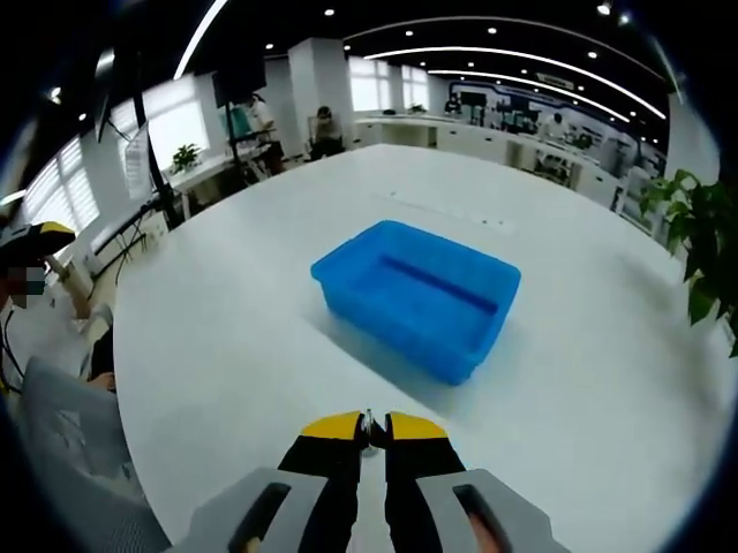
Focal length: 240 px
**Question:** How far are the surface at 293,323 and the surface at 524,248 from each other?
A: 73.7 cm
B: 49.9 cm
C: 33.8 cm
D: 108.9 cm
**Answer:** C

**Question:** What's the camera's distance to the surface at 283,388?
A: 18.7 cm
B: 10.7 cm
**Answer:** A

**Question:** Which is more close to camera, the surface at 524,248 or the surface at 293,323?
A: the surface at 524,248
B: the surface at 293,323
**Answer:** B

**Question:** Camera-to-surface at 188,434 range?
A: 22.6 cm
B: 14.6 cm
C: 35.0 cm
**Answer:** B

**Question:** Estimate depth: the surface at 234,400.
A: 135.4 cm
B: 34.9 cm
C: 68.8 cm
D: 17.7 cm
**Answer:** D

